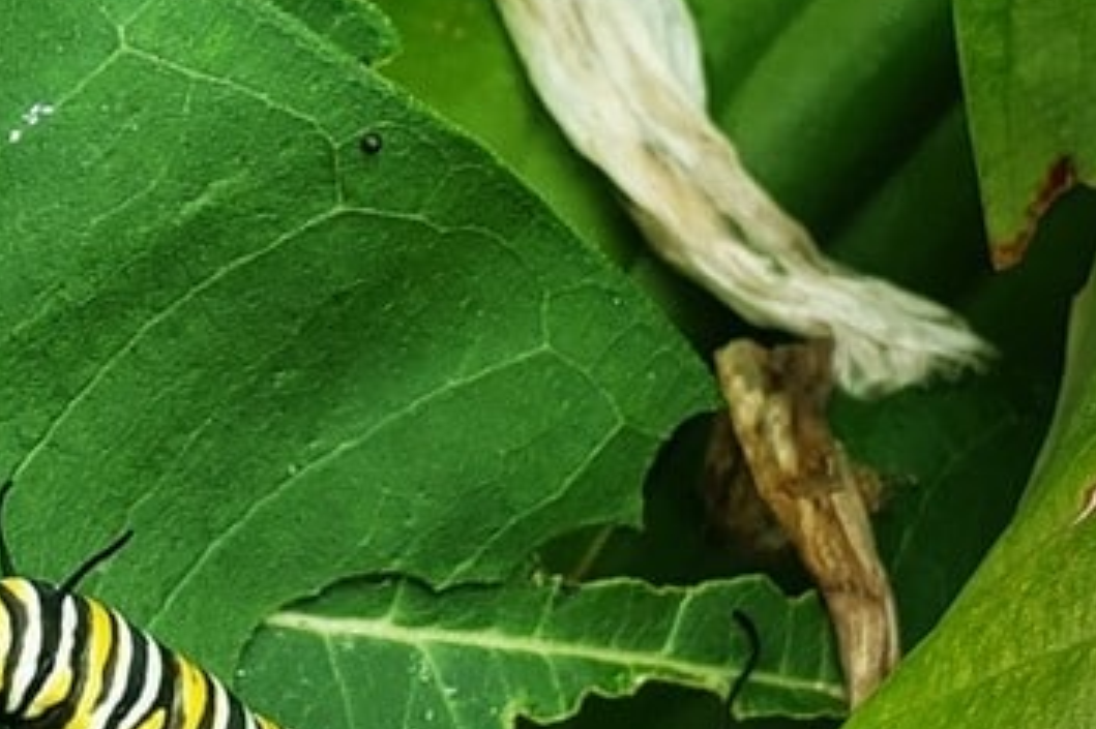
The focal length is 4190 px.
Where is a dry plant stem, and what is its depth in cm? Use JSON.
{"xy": [815, 494], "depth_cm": 22.8}
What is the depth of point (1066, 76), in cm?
21.4
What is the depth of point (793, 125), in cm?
23.9
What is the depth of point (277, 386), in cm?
21.1
